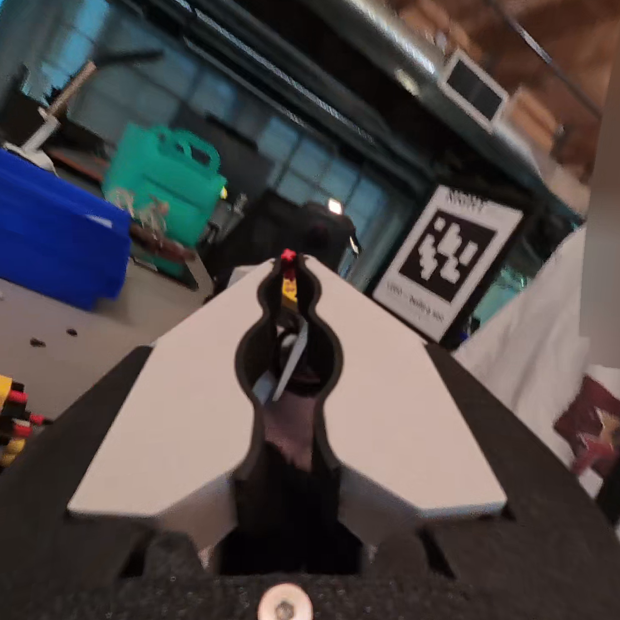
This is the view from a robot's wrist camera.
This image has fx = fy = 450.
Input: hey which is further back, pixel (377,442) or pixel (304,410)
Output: pixel (304,410)
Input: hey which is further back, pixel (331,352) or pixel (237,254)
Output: pixel (237,254)
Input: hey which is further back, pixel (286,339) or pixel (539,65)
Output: pixel (539,65)
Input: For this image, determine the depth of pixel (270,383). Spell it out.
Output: twenty-four centimetres
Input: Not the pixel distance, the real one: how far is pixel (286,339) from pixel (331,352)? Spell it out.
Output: fourteen centimetres
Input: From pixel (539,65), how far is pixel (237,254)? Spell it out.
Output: three hundred eighty-eight centimetres
